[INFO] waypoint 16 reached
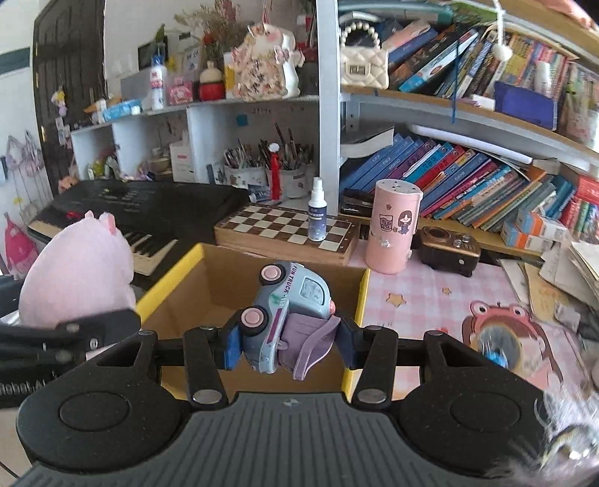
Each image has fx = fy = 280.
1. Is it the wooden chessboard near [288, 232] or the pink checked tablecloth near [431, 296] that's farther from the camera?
the wooden chessboard
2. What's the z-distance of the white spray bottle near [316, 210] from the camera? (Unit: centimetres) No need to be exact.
49 cm
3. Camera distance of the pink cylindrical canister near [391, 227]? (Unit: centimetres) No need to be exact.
45 cm
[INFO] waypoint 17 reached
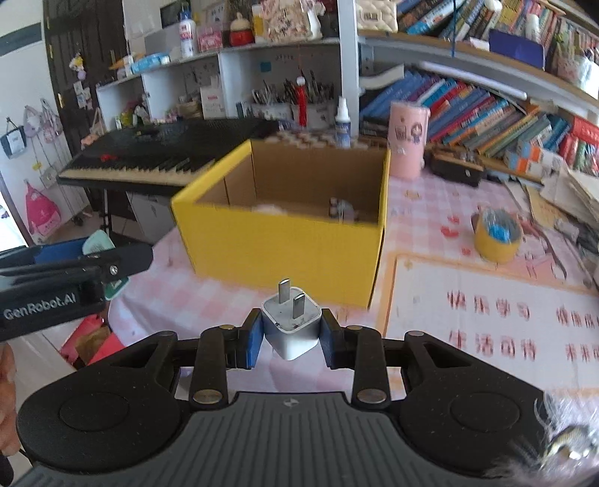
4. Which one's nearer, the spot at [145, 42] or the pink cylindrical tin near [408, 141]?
the pink cylindrical tin near [408, 141]
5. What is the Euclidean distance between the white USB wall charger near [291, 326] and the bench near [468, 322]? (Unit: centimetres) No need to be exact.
27 cm
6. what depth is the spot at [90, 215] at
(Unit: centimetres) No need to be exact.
206 cm
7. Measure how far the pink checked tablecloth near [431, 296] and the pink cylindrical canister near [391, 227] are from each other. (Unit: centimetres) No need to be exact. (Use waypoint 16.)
14 cm
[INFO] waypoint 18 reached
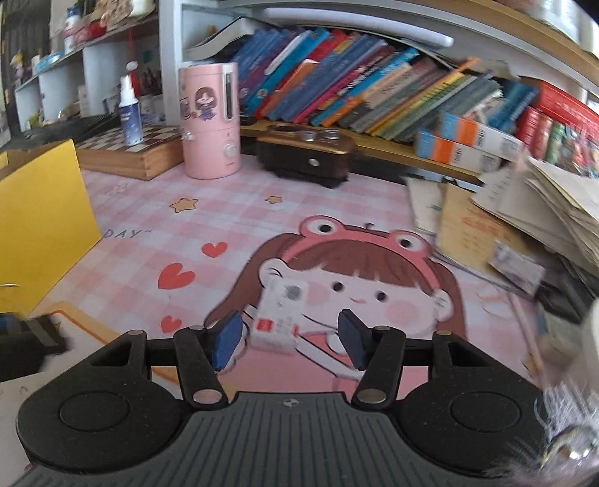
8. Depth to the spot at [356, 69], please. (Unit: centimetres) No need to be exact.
39 cm
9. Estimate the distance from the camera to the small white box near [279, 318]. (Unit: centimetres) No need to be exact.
20 cm
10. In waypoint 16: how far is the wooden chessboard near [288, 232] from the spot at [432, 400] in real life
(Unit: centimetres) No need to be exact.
51 cm
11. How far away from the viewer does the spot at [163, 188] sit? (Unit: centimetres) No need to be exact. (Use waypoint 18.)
35 cm
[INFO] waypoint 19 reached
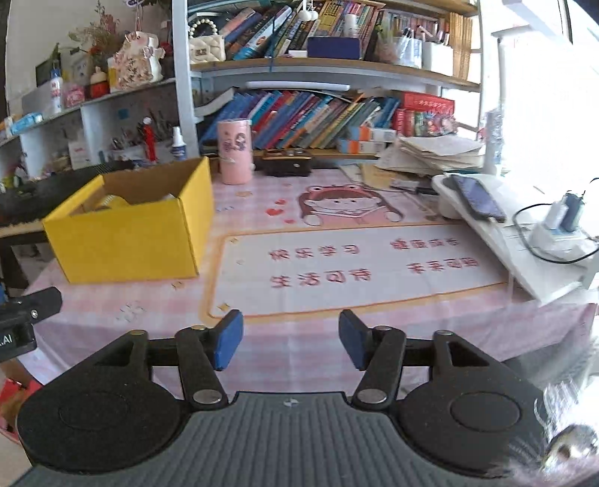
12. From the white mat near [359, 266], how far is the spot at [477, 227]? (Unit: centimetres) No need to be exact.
22 cm
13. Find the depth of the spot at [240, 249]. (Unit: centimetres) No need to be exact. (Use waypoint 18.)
26 cm
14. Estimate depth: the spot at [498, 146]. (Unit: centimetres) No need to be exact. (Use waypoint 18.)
32 cm
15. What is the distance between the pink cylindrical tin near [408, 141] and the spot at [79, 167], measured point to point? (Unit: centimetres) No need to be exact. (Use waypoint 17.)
113 cm
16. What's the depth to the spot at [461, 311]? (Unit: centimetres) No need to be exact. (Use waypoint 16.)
40 cm
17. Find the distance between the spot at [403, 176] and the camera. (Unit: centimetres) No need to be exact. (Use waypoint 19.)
70 cm
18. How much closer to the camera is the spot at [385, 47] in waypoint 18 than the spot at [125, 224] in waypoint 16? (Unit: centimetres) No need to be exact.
30 cm
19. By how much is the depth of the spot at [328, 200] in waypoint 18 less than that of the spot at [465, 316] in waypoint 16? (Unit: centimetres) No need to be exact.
6 cm
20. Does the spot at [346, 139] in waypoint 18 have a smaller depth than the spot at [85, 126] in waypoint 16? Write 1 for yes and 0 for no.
1
